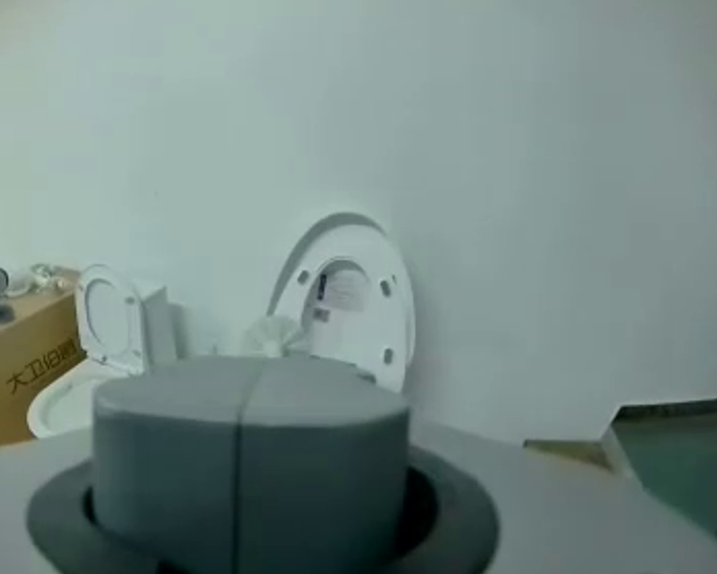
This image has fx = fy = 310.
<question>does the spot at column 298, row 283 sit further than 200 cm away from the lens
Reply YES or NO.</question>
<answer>NO</answer>
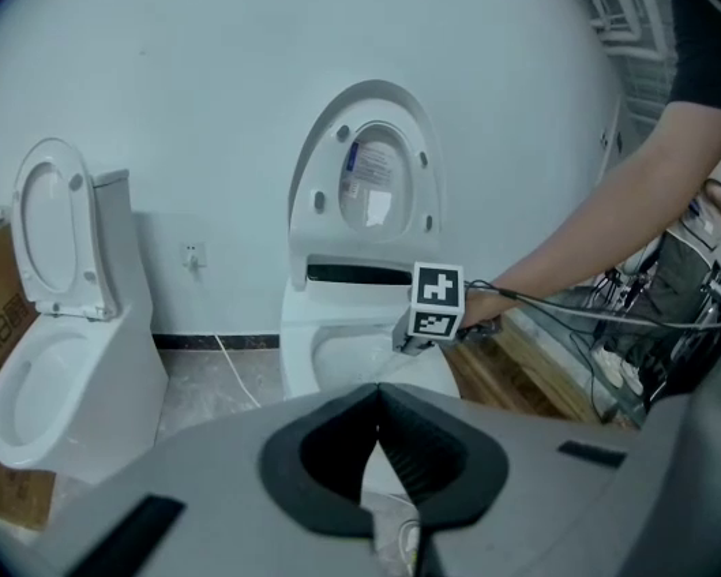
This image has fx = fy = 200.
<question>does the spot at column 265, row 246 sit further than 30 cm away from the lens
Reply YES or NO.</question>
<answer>YES</answer>
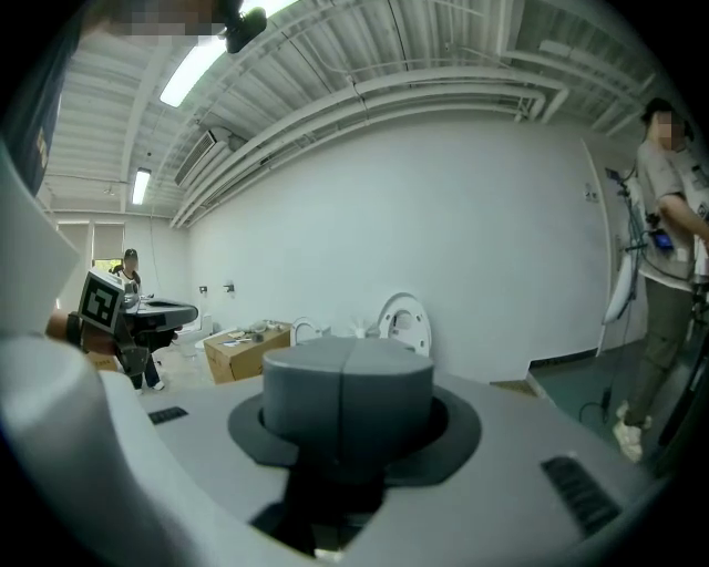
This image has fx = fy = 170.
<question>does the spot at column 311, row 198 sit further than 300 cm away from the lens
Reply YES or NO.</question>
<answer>NO</answer>
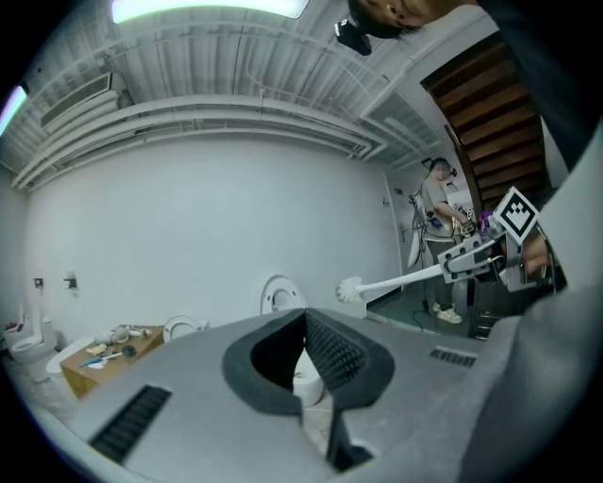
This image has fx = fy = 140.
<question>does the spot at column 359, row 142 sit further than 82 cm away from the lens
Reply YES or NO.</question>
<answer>YES</answer>
